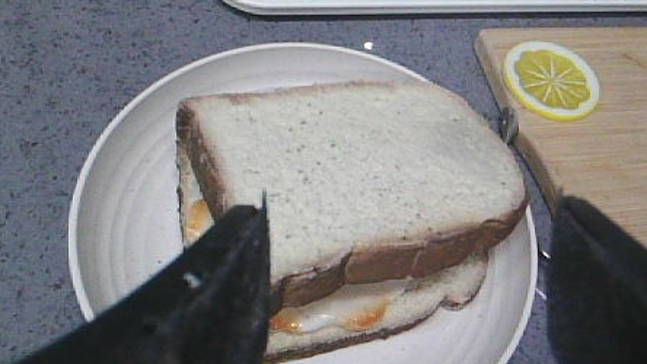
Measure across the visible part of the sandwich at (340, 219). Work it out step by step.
Physical size ≈ 14.6 cm
Opposite edges: (182, 234), (526, 202)
Size in pixels = √((526 − 182)² + (234 − 202)²) = 345 px
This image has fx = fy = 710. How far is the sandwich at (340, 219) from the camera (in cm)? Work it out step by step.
Distance from the camera = focal length × physical size ÷ size in pixels = 710 × 14.6 ÷ 345 = 30.0 cm
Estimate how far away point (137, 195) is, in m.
0.315
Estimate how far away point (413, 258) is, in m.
0.283
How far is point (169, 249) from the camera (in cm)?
30.5
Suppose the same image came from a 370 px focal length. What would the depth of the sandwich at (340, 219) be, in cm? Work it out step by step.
Distance from the camera = focal length × physical size ÷ size in pixels = 370 × 14.6 ÷ 345 = 15.7 cm
